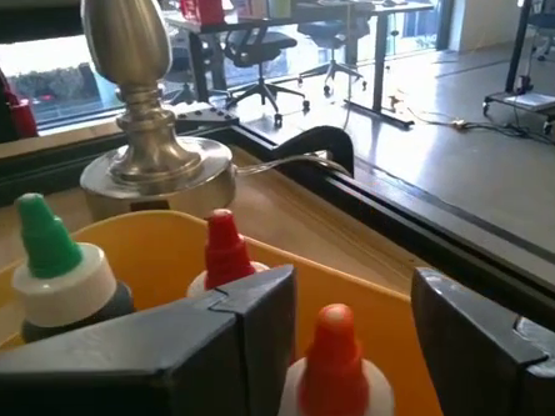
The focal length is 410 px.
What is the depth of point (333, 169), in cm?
38.4
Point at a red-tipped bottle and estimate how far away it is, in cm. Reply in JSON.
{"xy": [229, 264], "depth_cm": 11.8}
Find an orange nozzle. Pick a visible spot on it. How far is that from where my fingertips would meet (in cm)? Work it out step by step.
Where the fingertips would meet: pixel (359, 283), depth ≈ 10.9 cm
Orange nozzle: pixel (334, 387), depth ≈ 8.7 cm
Forward = object depth − fingertip depth = 8.7 − 10.9 = -2.2 cm
Right of the fingertips ≈ -0.8 cm
Down from the fingertips ≈ 1.9 cm
Total distance = √(forward² + right² + down²) = √((-2.2)² + (-0.8)² + 1.9²) = 3.0 cm
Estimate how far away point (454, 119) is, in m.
2.825
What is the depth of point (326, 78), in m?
3.355
